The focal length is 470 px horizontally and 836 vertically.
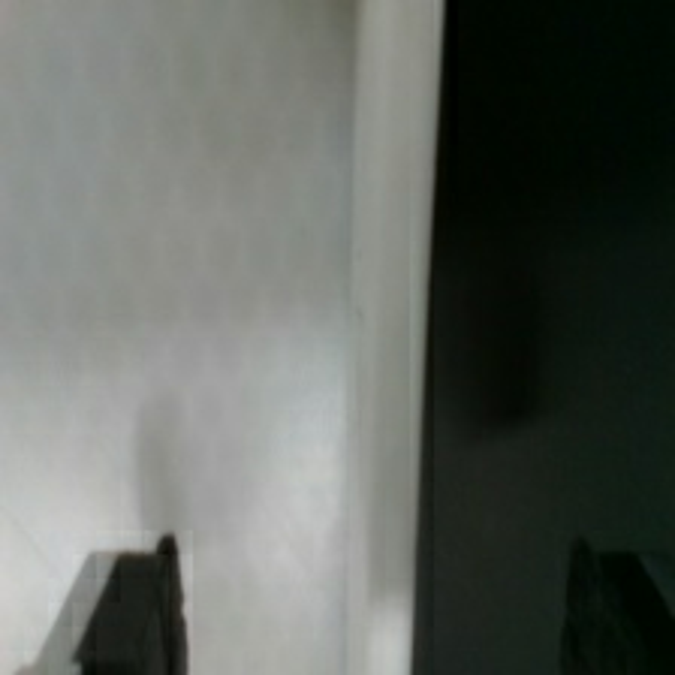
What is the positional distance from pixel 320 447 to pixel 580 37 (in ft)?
0.21

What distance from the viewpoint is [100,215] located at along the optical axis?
0.08 m

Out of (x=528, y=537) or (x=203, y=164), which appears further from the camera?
(x=528, y=537)

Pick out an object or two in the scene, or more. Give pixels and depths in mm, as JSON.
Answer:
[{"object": "dark tabletop", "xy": [558, 302], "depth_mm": 95}, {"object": "white panel", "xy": [182, 302], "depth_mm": 84}]

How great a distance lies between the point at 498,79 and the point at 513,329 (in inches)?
1.10

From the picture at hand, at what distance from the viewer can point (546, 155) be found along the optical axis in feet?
0.29

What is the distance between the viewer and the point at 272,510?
0.09 m

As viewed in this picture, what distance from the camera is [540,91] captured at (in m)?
0.09

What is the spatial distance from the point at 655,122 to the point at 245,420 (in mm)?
83

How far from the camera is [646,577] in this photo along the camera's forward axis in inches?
2.93

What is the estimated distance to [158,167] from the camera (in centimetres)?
7.9

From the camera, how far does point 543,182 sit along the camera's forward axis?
0.09m

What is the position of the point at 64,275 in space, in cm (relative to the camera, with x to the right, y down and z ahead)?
(-4.7, -0.5, 8.1)

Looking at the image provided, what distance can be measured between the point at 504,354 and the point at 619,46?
37 millimetres

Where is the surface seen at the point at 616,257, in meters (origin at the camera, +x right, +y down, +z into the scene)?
(0.054, -0.008, 0.095)

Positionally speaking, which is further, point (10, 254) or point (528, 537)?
point (528, 537)

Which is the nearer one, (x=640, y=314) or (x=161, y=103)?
(x=161, y=103)

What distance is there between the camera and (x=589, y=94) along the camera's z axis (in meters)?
0.09
